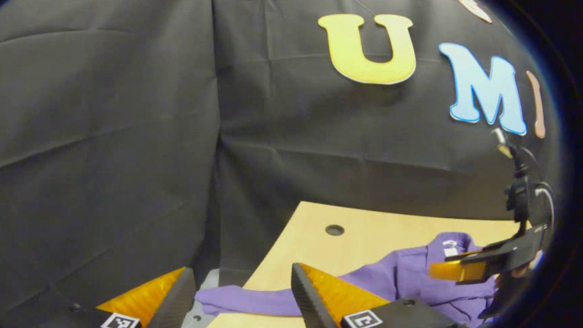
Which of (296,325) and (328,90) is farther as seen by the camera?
(328,90)

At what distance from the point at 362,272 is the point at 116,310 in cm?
52.6

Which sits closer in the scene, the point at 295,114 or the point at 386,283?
the point at 386,283

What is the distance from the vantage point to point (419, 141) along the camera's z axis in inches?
27.26

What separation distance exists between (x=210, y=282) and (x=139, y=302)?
1.443 meters

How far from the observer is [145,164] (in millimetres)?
694

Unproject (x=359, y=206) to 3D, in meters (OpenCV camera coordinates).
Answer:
(0.283, 0.188, 0.828)

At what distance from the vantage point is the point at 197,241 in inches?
37.84

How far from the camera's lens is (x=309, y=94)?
844 millimetres

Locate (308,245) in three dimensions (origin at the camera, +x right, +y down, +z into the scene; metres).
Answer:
(0.059, 0.266, 0.581)

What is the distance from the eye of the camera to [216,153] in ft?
3.509

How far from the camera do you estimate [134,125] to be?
2.084ft

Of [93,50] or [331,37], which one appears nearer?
[93,50]

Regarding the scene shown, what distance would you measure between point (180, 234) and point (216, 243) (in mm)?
353

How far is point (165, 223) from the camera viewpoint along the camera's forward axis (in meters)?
0.783

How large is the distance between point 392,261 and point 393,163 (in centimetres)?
40.4

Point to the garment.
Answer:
(417,278)

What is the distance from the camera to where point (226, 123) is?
1.026m
